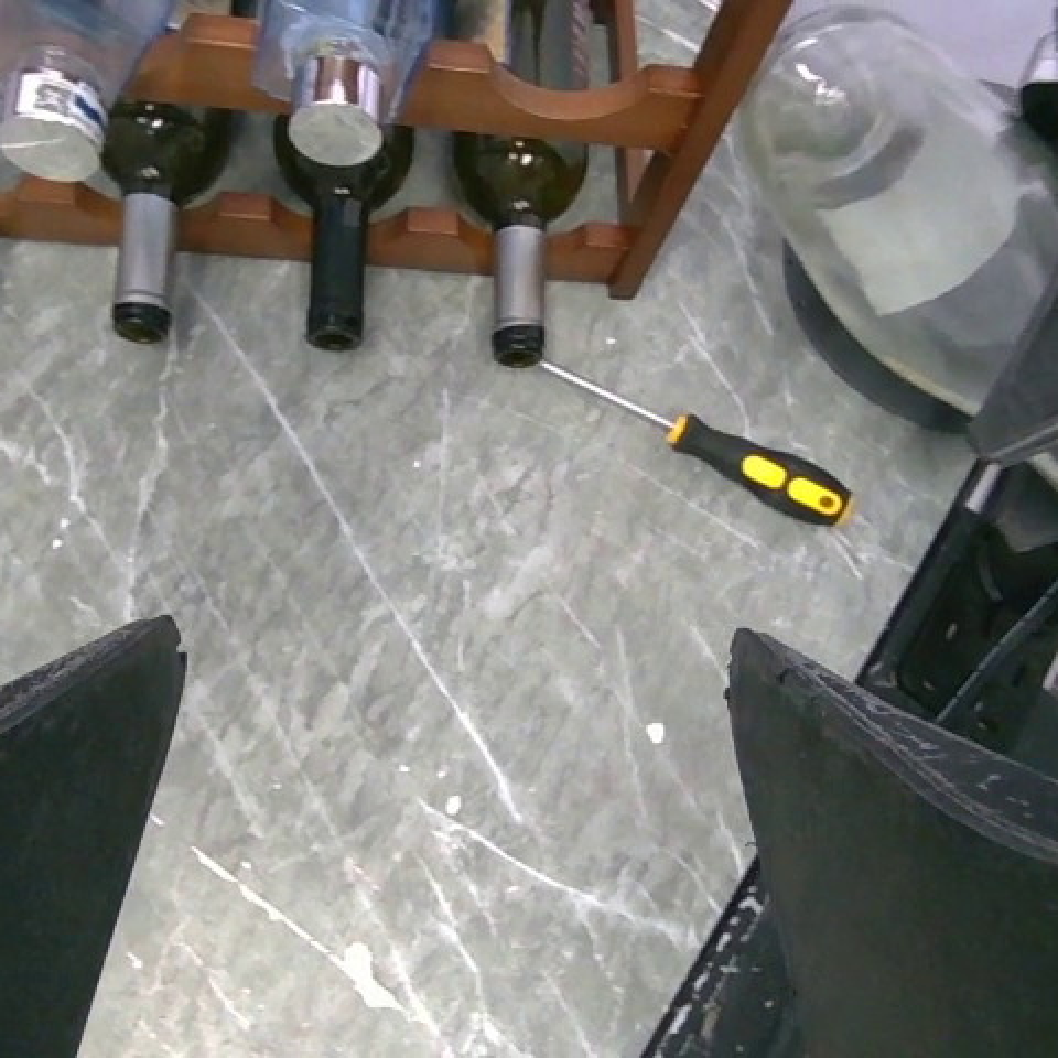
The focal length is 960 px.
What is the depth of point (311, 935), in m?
0.421
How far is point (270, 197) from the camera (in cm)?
48.8
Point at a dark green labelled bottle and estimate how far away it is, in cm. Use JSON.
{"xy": [340, 188], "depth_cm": 48.1}
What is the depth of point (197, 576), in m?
0.463
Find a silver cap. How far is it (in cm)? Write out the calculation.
Pixel: (333, 126)
Endpoints: (330, 163), (349, 59)
Apparent size = sqrt((349 - 330)^2 + (163 - 59)^2) = 106 px
True size ≈ 3.7 cm
Depth = focal length * true size / apparent size = 960 * 3.7 / 106 = 33.5 cm
